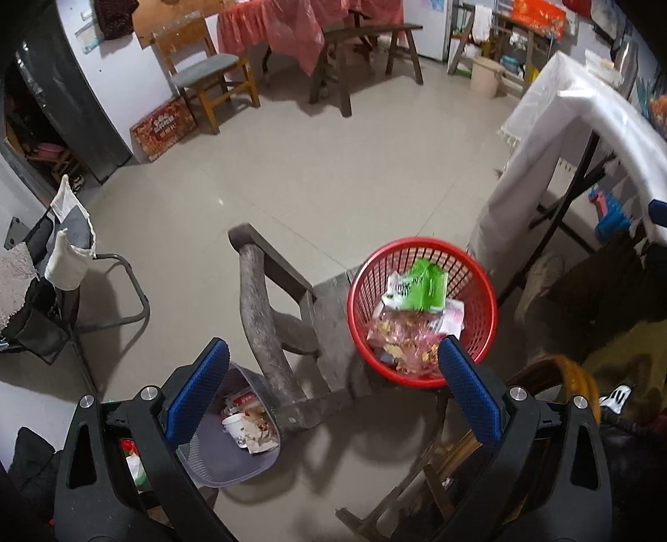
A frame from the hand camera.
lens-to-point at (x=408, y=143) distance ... 111.6 centimetres
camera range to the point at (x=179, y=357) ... 72.1 centimetres
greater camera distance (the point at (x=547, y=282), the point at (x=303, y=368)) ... the point at (x=303, y=368)
